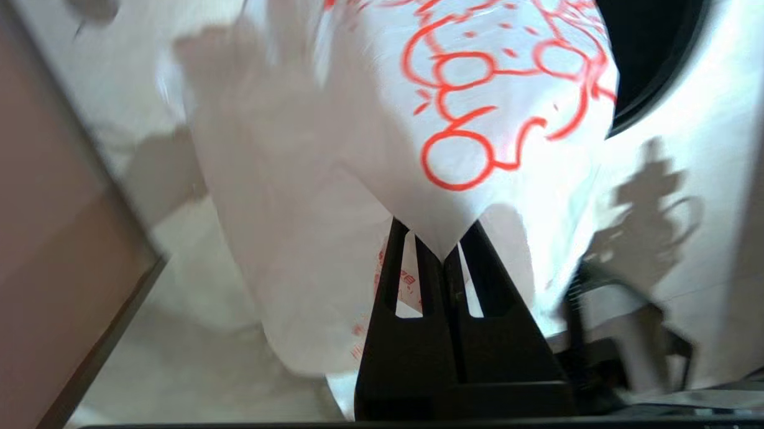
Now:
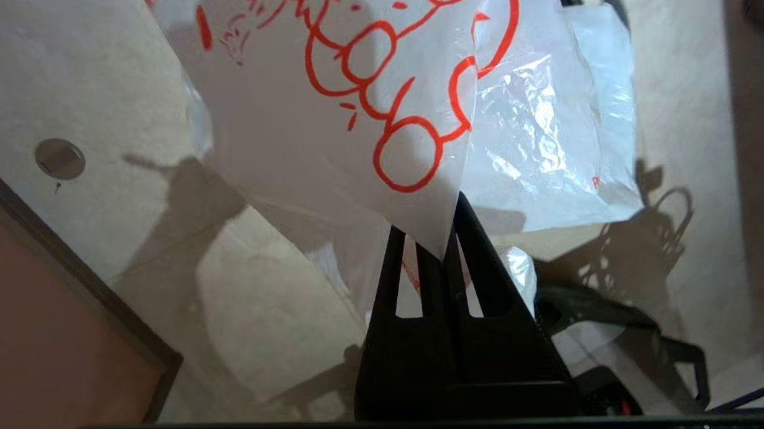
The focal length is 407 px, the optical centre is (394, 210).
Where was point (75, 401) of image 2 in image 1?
[61, 262]
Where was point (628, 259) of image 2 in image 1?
[629, 257]
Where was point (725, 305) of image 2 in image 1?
[699, 323]
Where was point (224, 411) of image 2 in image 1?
[197, 329]
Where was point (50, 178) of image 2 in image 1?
[73, 14]
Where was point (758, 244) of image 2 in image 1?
[742, 270]
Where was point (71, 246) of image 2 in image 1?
[77, 103]
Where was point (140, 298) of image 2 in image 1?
[140, 182]
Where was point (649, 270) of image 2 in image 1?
[644, 273]
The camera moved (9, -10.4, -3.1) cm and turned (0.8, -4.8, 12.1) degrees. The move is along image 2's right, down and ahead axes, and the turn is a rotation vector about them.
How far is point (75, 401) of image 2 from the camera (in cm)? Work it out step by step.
Match in image 1: (61, 262)
Lens distortion: small
Corrected for the turn = (61, 262) rotated by (-0.8, 4.8, -12.1) degrees = (131, 326)
Disparity in y = 326 − 401 = -75 px
Pixels from centre = 326 − 210 = 116 px
Depth = (focal length × move down − pixels from centre × move ahead) / disparity = (407 × (-10.4) − 116 × (-3.1)) / (-75) = (-4232.8 − (-359.6)) / (-75) = -3873.2 / (-75) = 51.6 cm
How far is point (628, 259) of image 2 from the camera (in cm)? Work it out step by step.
Match in image 1: (629, 257)
Lens distortion: small
Corrected for the turn = (629, 257) rotated by (-0.8, 4.8, -12.1) degrees = (683, 209)
Disparity in x = 683 − 628 = 55 px
Pixels from centre = 683 − 394 = 289 px
Depth = (focal length × move right − pixels from centre × move ahead) / disparity = (407 × 9 − 289 × (-3.1)) / 55 = (3663 − (-895.9)) / 55 = 4558.9 / 55 = 82.9 cm
